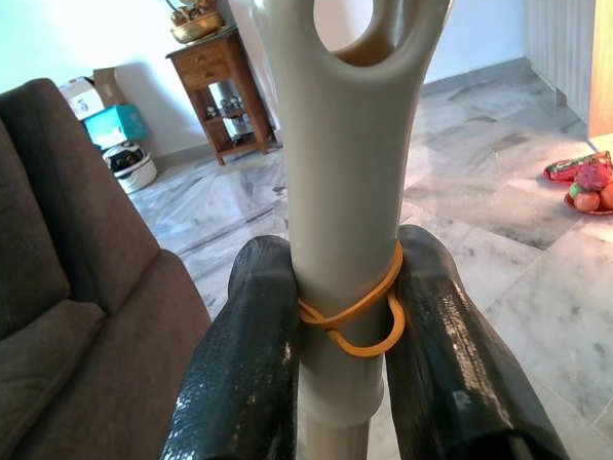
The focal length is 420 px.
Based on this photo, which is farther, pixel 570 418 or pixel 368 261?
pixel 570 418

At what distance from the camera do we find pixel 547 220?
1.239 meters

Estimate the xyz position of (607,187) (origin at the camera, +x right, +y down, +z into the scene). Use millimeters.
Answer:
(834, -118, 1156)

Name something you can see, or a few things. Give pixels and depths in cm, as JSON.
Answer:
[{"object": "hand brush", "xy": [348, 170], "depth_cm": 6.5}]

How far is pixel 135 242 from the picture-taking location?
821 millimetres

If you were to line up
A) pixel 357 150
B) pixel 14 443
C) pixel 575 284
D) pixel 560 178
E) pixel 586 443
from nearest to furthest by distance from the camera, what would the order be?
pixel 357 150, pixel 14 443, pixel 586 443, pixel 575 284, pixel 560 178

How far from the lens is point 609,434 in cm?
74.6

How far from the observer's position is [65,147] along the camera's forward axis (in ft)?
2.496

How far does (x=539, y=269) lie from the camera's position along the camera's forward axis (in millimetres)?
1093

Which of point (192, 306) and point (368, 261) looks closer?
point (368, 261)

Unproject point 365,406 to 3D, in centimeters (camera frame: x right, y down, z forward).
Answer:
(1.4, 4.2, 10.0)

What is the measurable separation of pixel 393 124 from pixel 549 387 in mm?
967

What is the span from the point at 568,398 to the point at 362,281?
0.946m

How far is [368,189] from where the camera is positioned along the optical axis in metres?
0.067

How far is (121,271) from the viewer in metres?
0.791

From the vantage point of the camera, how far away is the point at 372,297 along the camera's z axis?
7.6 cm

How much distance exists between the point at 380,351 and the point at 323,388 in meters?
0.025

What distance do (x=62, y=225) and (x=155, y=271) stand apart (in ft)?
0.612
